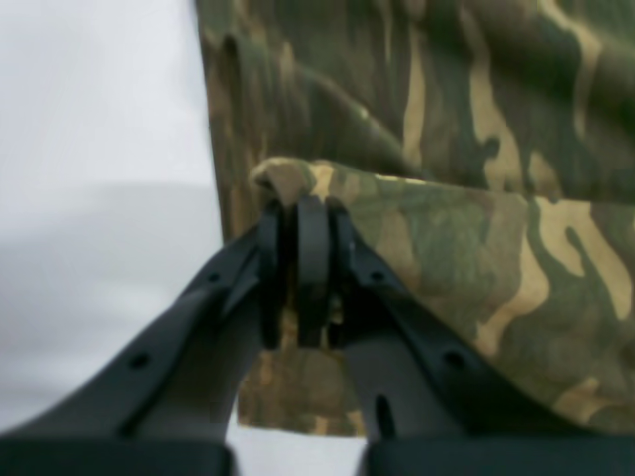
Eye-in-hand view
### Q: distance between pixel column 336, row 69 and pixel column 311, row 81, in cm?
They're about 1.5 centimeters apart.

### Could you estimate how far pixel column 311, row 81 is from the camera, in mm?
I'd say 187 millimeters.

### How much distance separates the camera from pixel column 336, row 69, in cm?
I'd say 18.9 centimeters.

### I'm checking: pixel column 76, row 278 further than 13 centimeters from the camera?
yes

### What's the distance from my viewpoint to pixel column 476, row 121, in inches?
Roughly 7.4 inches.

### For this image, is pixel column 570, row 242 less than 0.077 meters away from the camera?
no

